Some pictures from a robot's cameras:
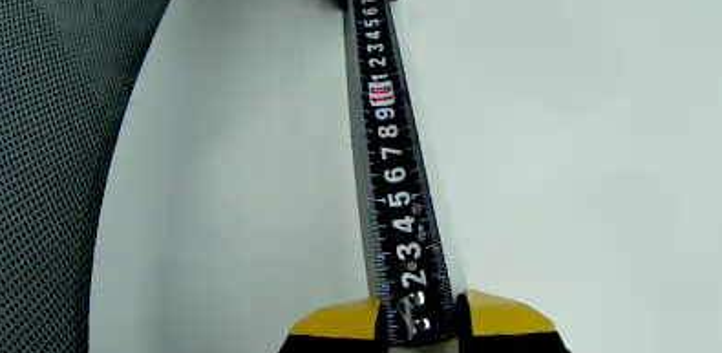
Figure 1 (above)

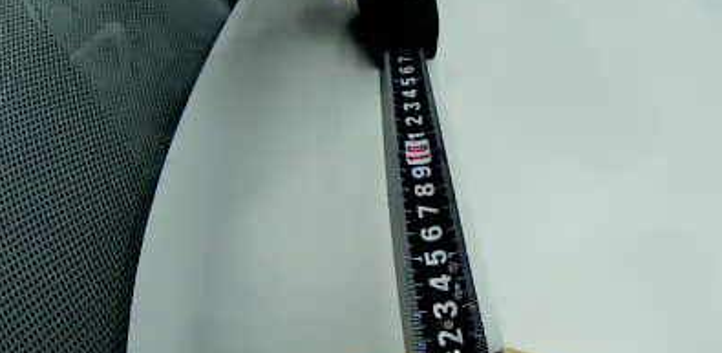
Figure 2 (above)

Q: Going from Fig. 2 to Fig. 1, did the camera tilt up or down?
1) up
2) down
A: 2) down
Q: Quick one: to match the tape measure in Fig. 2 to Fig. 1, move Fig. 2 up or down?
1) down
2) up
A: 2) up
